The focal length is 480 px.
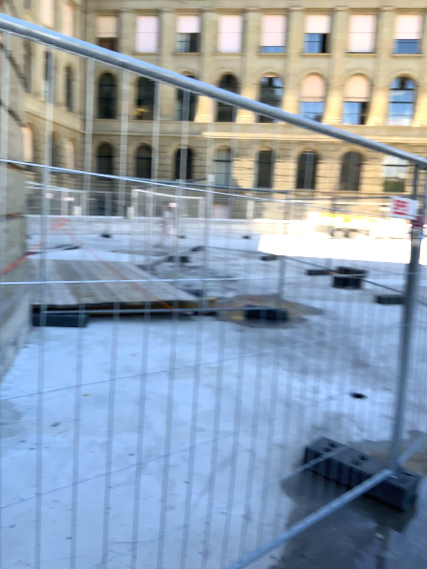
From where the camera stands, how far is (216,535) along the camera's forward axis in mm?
2439

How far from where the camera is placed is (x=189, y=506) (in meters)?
2.63

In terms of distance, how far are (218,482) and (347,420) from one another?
1366 mm

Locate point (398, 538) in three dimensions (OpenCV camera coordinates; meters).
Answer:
(0.96, 1.34, 2.51)

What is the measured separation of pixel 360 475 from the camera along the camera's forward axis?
9.71ft

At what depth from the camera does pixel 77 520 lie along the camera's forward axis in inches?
97.0

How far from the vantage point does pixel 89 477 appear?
111 inches

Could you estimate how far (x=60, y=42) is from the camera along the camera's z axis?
1.15 meters

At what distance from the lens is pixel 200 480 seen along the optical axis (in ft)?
9.44

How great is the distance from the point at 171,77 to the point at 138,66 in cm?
10

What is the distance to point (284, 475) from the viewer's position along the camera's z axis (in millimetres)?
3014

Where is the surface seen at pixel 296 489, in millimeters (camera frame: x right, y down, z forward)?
(490, 1243, 2887)

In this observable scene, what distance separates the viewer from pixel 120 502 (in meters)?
2.62

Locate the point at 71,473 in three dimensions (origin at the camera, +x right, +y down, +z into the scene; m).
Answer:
(-0.86, 1.14, 2.86)
